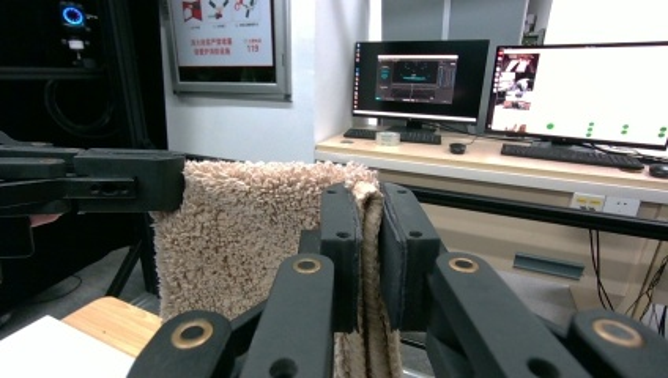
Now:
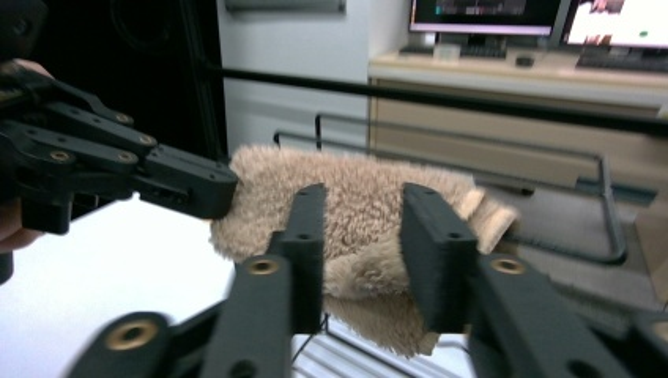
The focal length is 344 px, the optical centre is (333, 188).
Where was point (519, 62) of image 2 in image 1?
[452, 149]
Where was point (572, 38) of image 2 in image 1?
[495, 126]
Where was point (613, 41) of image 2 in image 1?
[528, 131]
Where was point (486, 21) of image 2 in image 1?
[420, 110]
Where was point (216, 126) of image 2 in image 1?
hidden
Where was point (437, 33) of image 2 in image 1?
[378, 117]
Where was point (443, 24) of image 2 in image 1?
[383, 111]
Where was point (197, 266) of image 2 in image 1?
out of view
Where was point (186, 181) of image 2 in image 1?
moved
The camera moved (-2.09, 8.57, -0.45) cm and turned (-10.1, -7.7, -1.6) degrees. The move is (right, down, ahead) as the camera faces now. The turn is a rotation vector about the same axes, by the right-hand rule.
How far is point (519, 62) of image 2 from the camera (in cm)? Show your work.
In image 1: (452, 149)
Lens distortion: small
Corrected for the turn = (452, 149) rotated by (10.1, 7.7, 1.6) degrees = (514, 86)
Parallax in y = 86 - 62 = 24 px
Pixels from centre = 86 - 188 = -102 px
Depth = (focal length * move down - pixels from centre * move ahead) / parallax = (344 * 8.57 - (-102) * (-0.45)) / 24 = (2948.08 - 45.9) / 24 = 2902.18 / 24 = 120.9 cm
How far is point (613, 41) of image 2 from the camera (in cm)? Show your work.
In image 1: (528, 131)
Lens distortion: small
Corrected for the turn = (528, 131) rotated by (10.1, 7.7, 1.6) degrees = (609, 64)
Parallax in y = 64 - 41 = 23 px
Pixels from centre = 64 - 188 = -124 px
Depth = (focal length * move down - pixels from centre * move ahead) / parallax = (344 * 8.57 - (-124) * (-0.45)) / 23 = (2948.08 - 55.8) / 23 = 2892.28 / 23 = 125.8 cm
